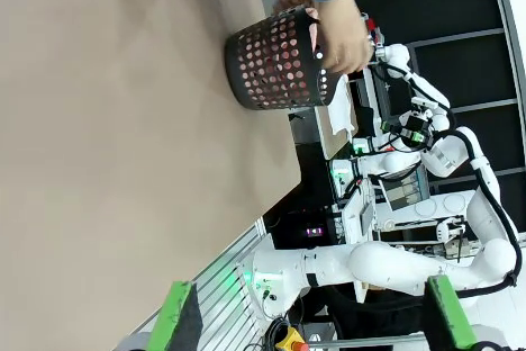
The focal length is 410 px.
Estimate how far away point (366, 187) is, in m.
2.850
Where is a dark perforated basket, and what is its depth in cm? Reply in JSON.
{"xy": [275, 72], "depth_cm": 82.7}
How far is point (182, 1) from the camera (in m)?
0.723
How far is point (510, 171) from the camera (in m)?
4.177
